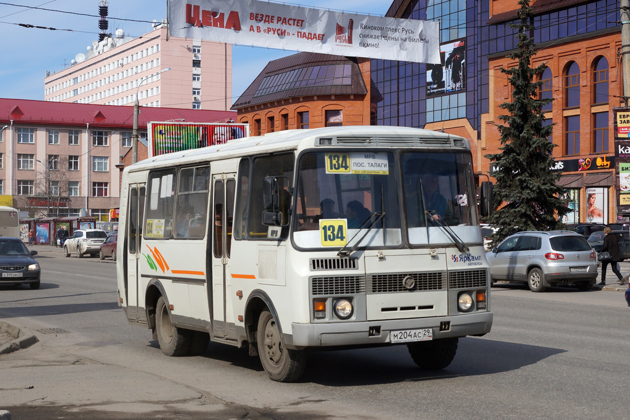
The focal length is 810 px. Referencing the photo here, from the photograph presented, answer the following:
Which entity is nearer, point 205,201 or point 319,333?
point 319,333

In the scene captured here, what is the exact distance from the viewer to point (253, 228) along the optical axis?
8719mm

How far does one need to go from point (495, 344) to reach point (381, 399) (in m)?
4.15

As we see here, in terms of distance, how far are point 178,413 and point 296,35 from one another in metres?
17.1

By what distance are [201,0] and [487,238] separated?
17579 mm

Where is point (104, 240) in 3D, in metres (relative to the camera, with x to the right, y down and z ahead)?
(-12.04, 1.73, 46.19)

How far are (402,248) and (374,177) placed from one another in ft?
2.54

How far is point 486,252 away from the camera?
26000 millimetres

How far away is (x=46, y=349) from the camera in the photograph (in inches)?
459

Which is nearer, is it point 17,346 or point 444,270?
point 444,270

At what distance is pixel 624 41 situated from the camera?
2194 centimetres

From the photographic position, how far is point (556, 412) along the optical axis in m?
6.80

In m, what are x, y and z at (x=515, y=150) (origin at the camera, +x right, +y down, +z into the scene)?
(8.43, -2.50, 33.84)

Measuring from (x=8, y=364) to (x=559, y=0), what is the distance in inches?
1941

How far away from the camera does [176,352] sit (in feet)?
35.0

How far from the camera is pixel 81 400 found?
7.67 m

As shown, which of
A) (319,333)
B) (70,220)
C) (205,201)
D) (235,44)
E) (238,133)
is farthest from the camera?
(70,220)

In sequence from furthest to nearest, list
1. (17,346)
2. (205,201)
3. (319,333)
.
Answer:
1. (17,346)
2. (205,201)
3. (319,333)

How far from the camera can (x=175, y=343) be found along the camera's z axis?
34.8 feet

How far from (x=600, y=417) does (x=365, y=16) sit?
61.9ft

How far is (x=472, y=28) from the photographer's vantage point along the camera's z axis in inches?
2388

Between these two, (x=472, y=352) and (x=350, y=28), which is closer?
(x=472, y=352)

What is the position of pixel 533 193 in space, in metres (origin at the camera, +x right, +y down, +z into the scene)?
(8.88, -0.65, 32.75)
